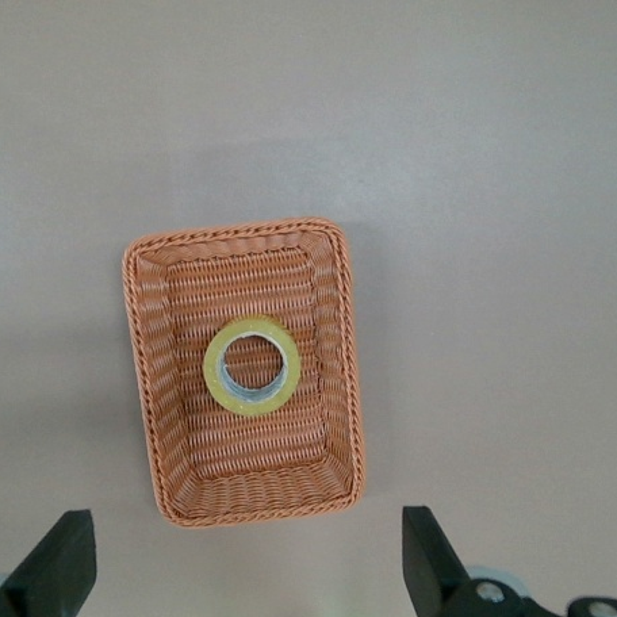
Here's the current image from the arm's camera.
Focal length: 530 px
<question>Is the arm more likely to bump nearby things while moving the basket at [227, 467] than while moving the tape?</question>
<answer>yes</answer>
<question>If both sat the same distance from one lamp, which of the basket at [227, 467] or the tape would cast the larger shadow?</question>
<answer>the basket</answer>
